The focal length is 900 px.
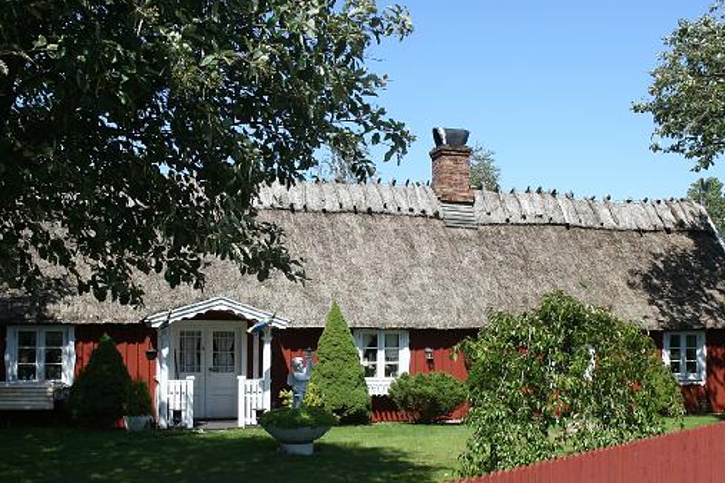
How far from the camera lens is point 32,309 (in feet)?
67.2

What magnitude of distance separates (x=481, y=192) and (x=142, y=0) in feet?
69.1

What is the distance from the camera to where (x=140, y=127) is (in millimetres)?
9594

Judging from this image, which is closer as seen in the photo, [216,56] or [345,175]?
[216,56]

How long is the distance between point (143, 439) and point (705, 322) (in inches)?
644

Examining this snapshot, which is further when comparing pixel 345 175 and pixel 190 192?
pixel 345 175

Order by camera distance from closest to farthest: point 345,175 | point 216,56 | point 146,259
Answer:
point 216,56 → point 146,259 → point 345,175

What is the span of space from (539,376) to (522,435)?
0.77 m

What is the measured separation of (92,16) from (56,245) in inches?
146

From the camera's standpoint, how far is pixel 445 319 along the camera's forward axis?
922 inches

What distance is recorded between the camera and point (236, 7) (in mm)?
8511

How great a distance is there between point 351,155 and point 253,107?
113 cm

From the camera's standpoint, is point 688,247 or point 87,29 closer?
point 87,29

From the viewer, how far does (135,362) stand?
2108 cm

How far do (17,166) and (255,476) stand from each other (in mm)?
6721

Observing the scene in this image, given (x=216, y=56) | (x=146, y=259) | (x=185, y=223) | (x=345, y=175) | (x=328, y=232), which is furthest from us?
(x=345, y=175)

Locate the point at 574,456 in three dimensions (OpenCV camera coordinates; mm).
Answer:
(2143, 2178, 9037)

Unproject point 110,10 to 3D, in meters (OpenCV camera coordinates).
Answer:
(-2.35, -2.15, 8.59)

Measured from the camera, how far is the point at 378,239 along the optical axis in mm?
25529

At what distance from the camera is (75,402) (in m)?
19.5

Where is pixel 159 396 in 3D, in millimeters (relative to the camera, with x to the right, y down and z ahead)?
(-4645, 3551, 20535)

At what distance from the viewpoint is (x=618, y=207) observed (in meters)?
29.5

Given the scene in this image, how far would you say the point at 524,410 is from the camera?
1078 centimetres
